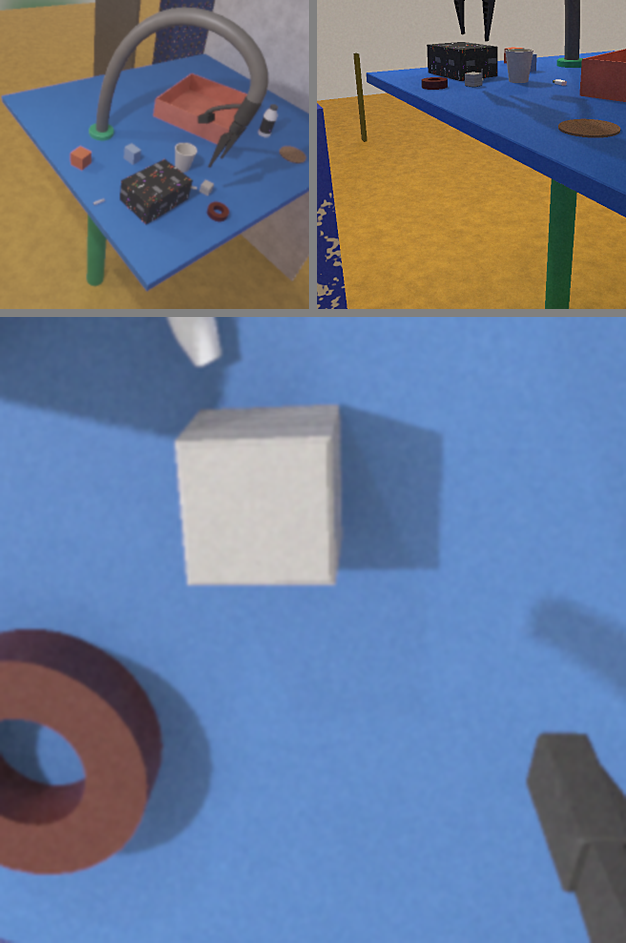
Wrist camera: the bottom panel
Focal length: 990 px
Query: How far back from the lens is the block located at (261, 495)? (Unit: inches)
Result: Approximately 7.8 in
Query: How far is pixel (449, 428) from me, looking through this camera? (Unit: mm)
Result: Approximately 220 mm
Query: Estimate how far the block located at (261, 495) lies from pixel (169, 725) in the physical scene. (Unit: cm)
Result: Approximately 8.4 cm
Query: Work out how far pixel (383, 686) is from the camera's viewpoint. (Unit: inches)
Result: Approximately 9.8 in
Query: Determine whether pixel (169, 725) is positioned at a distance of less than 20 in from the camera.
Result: Yes
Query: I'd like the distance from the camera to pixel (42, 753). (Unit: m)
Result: Approximately 0.265 m
